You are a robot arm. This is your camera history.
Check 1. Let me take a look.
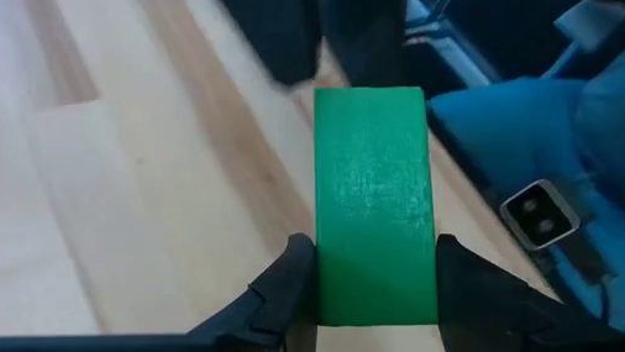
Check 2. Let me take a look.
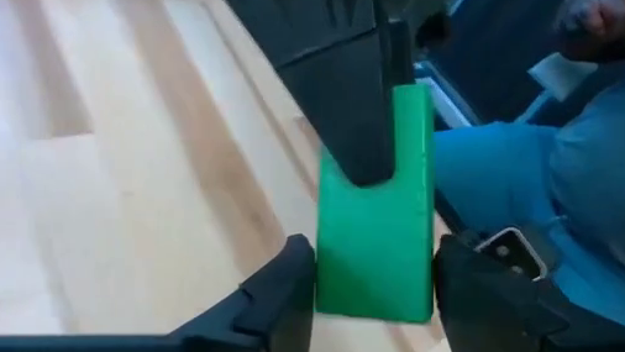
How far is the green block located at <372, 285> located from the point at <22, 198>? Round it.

22 cm.

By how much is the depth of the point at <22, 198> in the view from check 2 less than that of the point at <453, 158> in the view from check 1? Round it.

10 cm.

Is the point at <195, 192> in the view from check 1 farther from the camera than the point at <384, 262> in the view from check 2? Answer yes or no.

Yes.

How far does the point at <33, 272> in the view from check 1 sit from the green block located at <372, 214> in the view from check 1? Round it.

19 cm.

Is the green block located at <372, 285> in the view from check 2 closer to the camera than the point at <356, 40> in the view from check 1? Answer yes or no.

Yes.

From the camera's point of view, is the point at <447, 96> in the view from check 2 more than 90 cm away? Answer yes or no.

Yes.

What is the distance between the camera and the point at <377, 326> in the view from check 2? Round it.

26 cm.

